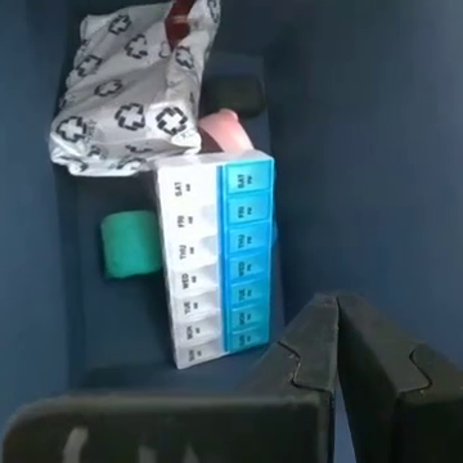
narrower than 0.15 metres, the pill organiser?
yes

camera to the green roll distance pls
0.345 metres

Report the depth value at the pill organiser.
0.338 metres

